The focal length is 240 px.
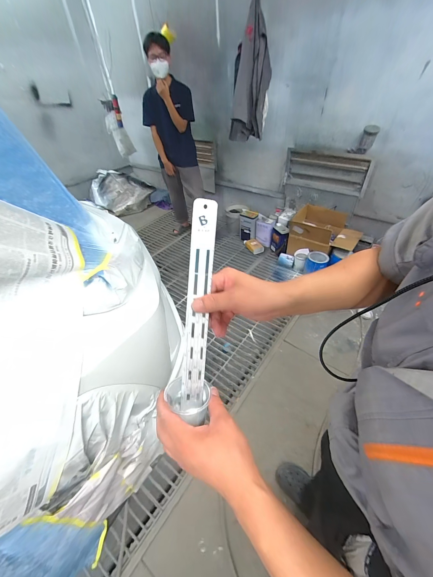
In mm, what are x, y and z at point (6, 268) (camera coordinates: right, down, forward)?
(-437, -41, 495)

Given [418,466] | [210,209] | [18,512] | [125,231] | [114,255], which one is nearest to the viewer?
[418,466]

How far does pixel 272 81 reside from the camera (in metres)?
1.391

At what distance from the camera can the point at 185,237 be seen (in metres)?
2.563

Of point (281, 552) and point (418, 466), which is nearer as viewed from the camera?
point (418, 466)

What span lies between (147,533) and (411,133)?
2.457 m

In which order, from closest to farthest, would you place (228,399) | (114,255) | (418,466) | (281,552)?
(418,466)
(281,552)
(114,255)
(228,399)

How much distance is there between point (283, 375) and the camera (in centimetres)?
143.8

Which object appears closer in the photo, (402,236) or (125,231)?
(402,236)

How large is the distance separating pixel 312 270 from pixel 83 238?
1.630 metres

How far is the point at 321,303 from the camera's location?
35.6 cm

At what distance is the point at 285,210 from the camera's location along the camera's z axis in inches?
86.83

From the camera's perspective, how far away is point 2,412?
477mm

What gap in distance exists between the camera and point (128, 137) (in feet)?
7.863

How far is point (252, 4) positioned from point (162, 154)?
1170mm

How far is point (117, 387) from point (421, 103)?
203.3 cm

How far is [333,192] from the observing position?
1.870 metres

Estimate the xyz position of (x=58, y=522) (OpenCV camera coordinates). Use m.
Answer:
(-0.453, 0.672, 0.683)

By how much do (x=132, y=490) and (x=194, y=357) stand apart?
3.284 ft

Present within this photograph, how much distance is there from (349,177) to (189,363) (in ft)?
6.410

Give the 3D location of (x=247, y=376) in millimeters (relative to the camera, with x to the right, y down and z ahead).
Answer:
(190, 540, 1461)

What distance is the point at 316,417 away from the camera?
1.260m

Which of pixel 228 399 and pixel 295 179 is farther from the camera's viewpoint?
pixel 295 179
